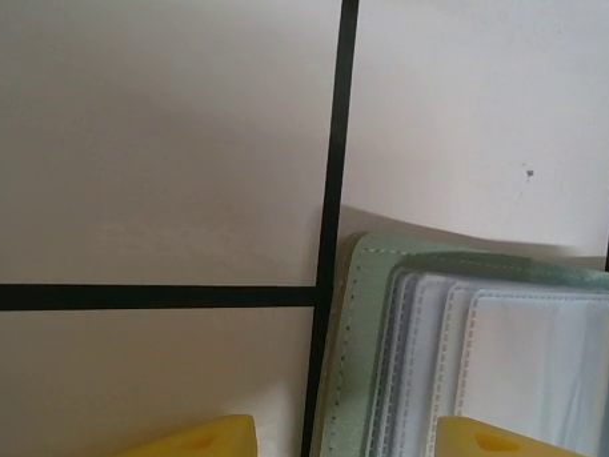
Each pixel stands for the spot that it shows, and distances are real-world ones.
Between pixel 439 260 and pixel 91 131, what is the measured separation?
7.4cm

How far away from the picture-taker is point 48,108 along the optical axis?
0.261 feet

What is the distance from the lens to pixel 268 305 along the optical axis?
99 millimetres

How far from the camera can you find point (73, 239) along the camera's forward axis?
82 millimetres

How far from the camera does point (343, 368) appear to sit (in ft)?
0.335

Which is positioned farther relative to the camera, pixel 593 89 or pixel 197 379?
pixel 593 89

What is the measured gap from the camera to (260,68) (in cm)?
9.5

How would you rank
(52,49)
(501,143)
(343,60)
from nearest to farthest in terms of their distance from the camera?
1. (52,49)
2. (343,60)
3. (501,143)

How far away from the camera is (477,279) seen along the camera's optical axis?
0.119 meters

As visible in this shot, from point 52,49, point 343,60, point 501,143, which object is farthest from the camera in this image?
point 501,143

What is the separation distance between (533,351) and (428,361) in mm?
39

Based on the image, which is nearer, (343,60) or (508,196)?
(343,60)

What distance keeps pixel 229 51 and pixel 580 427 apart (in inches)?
5.23

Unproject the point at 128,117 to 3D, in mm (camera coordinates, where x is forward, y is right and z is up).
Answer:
(85, -27, 17)

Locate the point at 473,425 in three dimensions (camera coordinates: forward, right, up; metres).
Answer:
(0.082, 0.027, -0.032)

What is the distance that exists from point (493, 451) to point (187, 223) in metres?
0.060

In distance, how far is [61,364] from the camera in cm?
8.2

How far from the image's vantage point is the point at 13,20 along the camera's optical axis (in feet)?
0.253

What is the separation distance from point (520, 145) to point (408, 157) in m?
0.036

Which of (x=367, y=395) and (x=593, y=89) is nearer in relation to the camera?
(x=367, y=395)

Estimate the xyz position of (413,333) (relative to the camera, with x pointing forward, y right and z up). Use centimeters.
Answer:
(10.5, 2.2, -2.1)

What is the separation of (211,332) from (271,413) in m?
0.021

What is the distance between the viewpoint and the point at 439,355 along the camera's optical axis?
0.354 feet
